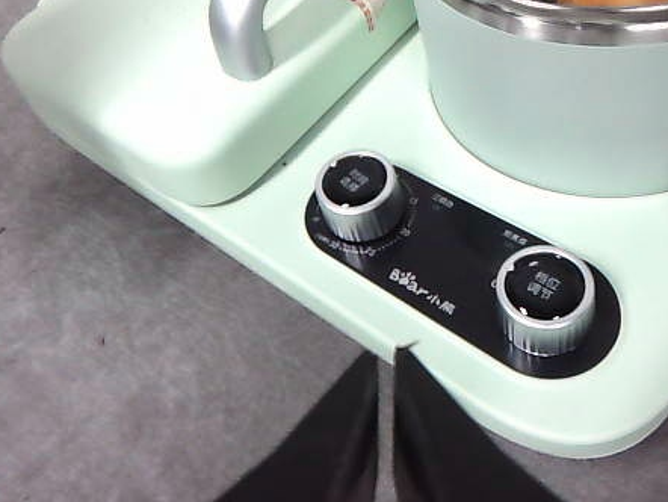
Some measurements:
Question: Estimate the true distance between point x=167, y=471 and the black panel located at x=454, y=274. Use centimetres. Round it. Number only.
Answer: 15

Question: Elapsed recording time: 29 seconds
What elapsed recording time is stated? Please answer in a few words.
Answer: 29 seconds

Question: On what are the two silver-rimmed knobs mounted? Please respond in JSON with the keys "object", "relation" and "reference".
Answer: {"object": "two silver-rimmed knobs", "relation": "on", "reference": "black panel"}

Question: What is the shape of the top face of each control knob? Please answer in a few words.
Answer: Round, like a disc

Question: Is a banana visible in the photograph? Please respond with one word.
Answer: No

